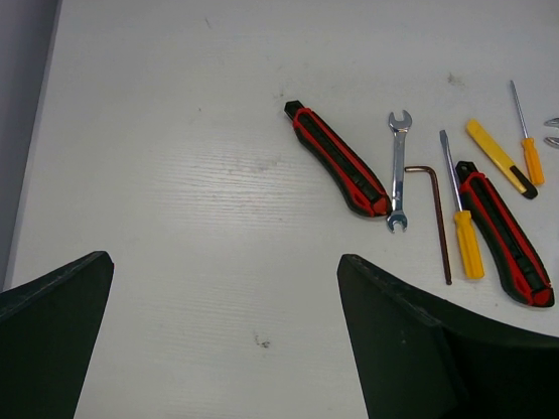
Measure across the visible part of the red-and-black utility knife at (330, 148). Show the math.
Physical span ≈ 15.5 cm
Endpoints: (294, 100), (380, 216)
Span in the image = √((380 - 294)² + (216 - 100)²) = 144 px
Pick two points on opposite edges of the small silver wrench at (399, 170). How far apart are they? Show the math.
Physical span ≈ 11.4 cm
Endpoints: (398, 223), (400, 121)
Span in the image = √((400 - 398)² + (223 - 121)²) = 102 px
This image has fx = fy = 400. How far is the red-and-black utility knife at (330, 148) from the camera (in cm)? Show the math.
Depth = focal length × physical span / span in the image = 400 × 15.5 / 144 = 43.1 cm
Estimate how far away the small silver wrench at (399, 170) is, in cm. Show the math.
Depth = focal length × physical span / span in the image = 400 × 11.4 / 102 = 44.7 cm
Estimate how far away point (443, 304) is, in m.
0.093
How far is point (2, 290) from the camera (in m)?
0.451
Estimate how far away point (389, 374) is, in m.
0.100
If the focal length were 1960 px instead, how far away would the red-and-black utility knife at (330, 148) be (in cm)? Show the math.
Depth = focal length × physical span / span in the image = 1960 × 15.5 / 144 = 211.0 cm
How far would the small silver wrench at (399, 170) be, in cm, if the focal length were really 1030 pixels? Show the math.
Depth = focal length × physical span / span in the image = 1030 × 11.4 / 102 = 115.1 cm
